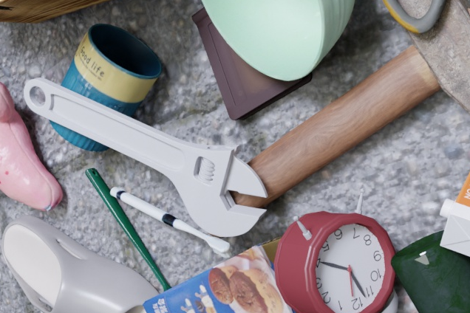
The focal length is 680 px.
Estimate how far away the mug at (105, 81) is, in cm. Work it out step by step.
Endpoints: (135, 36), (67, 141)
Real span ≈ 13.1 cm
Span in the image = √((135 - 67)² + (141 - 36)²) = 125 px
Depth = focal length × real span / span in the image = 680 × 13.1 / 125 = 71.3 cm
